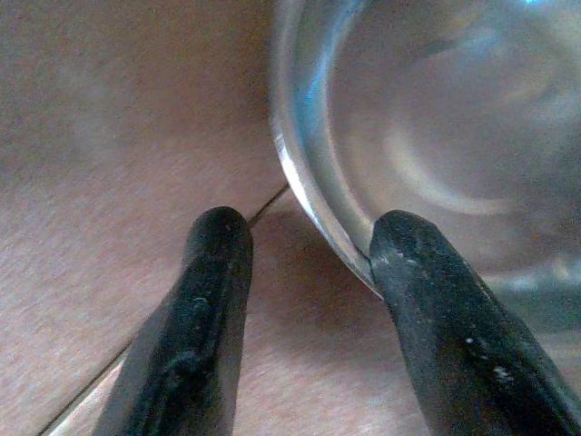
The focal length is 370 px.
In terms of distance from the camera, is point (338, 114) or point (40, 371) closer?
point (40, 371)

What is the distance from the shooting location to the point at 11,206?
95 mm

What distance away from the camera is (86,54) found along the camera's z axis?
4.53 inches

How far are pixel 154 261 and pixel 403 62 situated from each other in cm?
10.8

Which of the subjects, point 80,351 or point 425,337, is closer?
point 425,337

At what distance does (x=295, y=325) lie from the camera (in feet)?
0.34

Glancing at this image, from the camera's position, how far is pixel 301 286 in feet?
0.35

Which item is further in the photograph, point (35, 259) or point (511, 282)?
point (511, 282)

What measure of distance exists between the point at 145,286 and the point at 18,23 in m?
0.09

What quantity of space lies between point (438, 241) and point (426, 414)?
0.04 meters

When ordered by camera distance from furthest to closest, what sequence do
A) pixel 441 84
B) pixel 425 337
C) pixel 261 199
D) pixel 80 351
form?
pixel 441 84
pixel 261 199
pixel 80 351
pixel 425 337

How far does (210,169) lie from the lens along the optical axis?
0.364 ft

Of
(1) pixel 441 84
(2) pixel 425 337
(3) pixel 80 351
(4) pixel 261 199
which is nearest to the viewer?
(2) pixel 425 337

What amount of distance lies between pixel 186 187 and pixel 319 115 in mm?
50

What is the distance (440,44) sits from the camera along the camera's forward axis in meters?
0.13

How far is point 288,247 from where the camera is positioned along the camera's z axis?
0.11 m

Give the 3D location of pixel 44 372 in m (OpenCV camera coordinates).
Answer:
(-0.060, 0.037, 0.088)

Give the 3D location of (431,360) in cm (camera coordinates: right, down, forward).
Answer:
(2.5, 2.6, 6.6)

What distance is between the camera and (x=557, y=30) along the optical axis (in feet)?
0.42

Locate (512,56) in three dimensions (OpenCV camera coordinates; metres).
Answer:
(0.079, -0.058, 0.132)

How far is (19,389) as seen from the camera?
87 mm

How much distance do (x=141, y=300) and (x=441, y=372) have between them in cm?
7.3

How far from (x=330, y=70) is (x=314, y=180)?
4.0 centimetres
